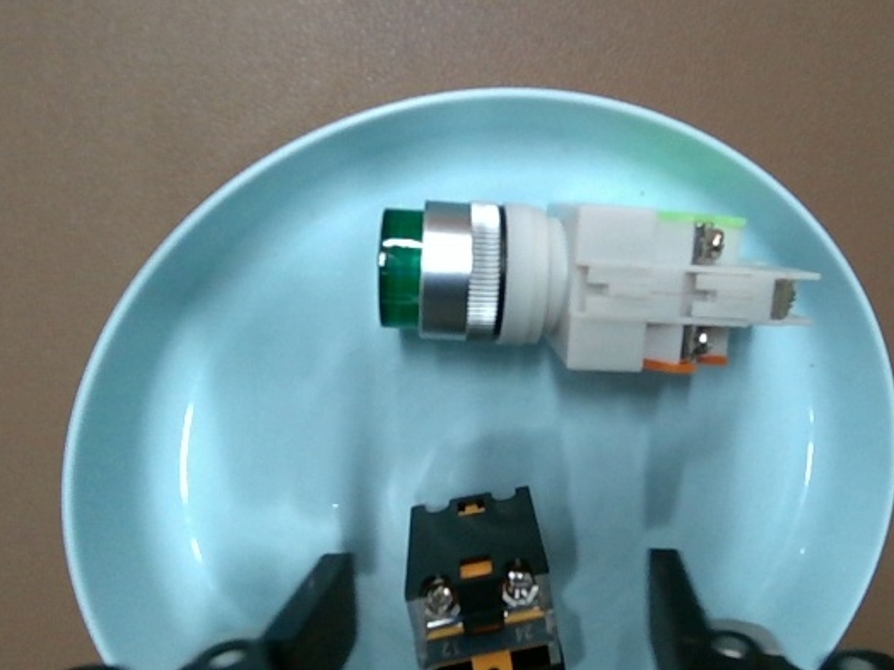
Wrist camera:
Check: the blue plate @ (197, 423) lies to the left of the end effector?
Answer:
Yes
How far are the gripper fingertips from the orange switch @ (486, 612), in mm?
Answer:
About 33 millimetres
